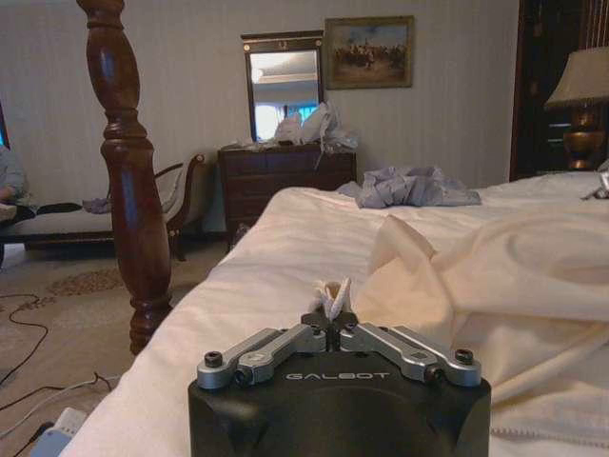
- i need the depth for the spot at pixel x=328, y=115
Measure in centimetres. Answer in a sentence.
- In this image, the depth of the spot at pixel x=328, y=115 is roughly 302.7 centimetres.
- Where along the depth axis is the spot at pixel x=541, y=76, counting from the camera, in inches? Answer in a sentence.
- The spot at pixel x=541, y=76 is at a depth of 123.8 inches.
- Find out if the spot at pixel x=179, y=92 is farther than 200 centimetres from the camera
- yes
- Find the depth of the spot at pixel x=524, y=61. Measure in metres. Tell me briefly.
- The depth of the spot at pixel x=524, y=61 is 3.212 metres.
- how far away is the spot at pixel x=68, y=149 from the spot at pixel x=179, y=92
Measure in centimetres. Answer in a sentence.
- Measured in 3D, the distance from the spot at pixel x=179, y=92 to the spot at pixel x=68, y=149 is 118.4 centimetres.
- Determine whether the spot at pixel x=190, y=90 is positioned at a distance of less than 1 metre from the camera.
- no
